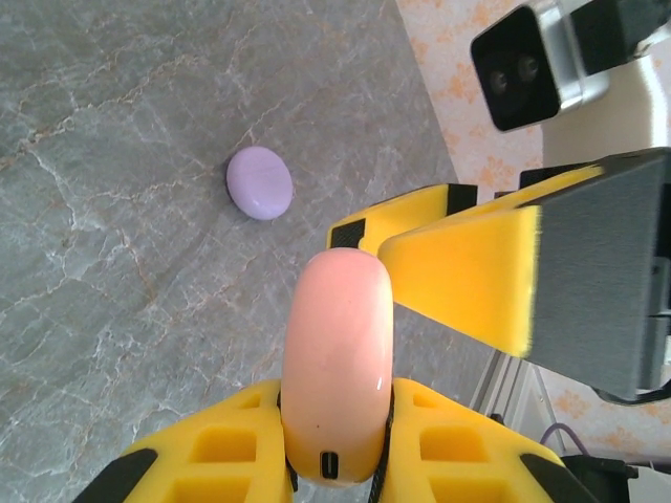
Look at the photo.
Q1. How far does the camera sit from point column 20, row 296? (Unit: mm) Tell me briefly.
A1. The camera sees point column 20, row 296 at a depth of 174 millimetres.

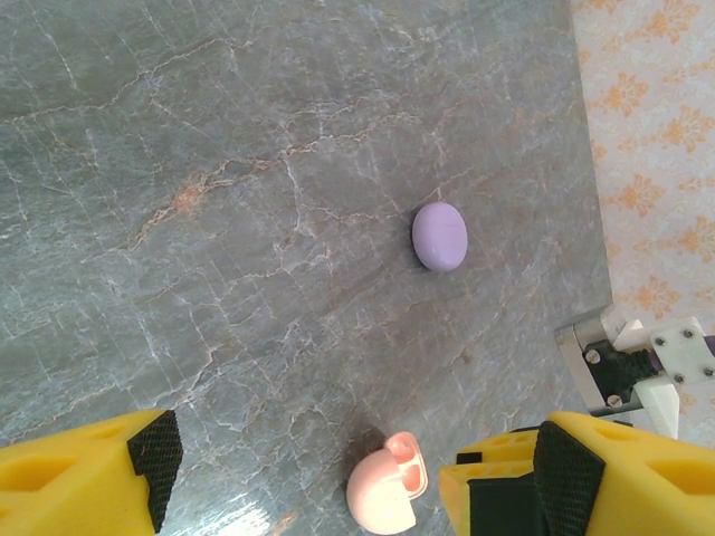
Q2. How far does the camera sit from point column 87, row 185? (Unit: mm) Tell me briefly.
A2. The camera sees point column 87, row 185 at a depth of 176 millimetres.

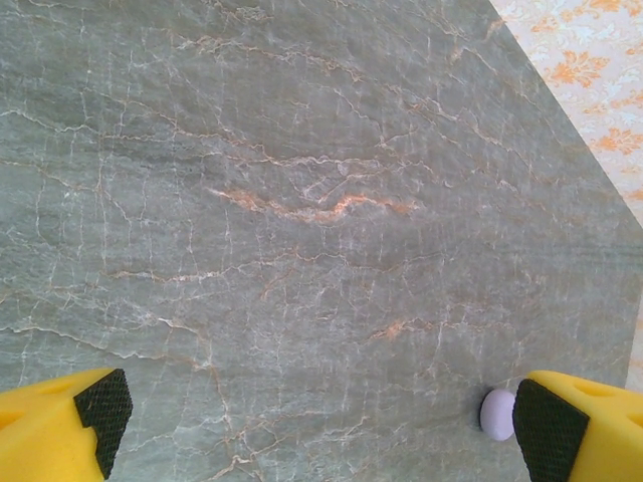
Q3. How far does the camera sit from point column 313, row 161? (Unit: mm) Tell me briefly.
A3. The camera sees point column 313, row 161 at a depth of 275 millimetres.

